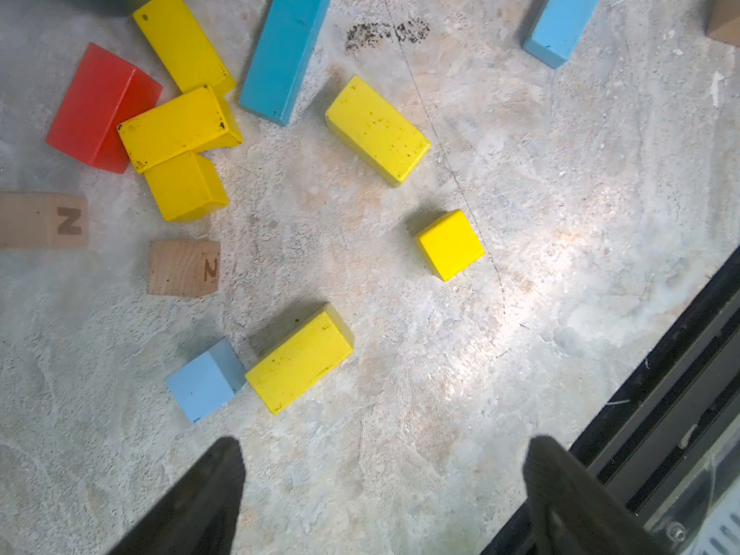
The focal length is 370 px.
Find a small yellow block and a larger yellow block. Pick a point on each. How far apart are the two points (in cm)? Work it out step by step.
Small yellow block: pixel (319, 346), depth ≈ 21.1 cm
Larger yellow block: pixel (366, 121), depth ≈ 21.0 cm
Offset in the image plane ≈ 12.4 cm
Depth offset = 21.1 − 21.0 = 0.1 cm
Straight-line distance = √(offset in the image plane² + depth offset²) = √(12.4² + 0.1²) = 12.4 cm
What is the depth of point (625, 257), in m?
0.250
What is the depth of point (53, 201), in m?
0.205
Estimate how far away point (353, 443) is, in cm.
24.2
